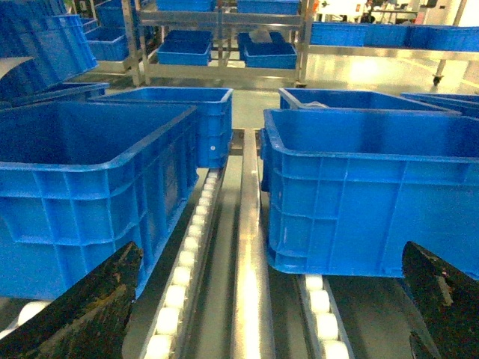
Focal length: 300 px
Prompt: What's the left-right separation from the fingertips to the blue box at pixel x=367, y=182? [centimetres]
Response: 12.4 cm right, more or less.

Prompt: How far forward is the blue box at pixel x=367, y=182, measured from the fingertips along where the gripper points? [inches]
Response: Something like 8.2 in.

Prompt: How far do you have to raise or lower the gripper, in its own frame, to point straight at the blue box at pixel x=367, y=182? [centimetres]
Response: You'd move 9.4 cm down.

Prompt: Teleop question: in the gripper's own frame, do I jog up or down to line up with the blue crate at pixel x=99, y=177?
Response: Move down.

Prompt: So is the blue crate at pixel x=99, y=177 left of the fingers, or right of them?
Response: Going by the photo, left.

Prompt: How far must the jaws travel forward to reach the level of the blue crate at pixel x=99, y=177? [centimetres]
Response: Approximately 16.2 cm.

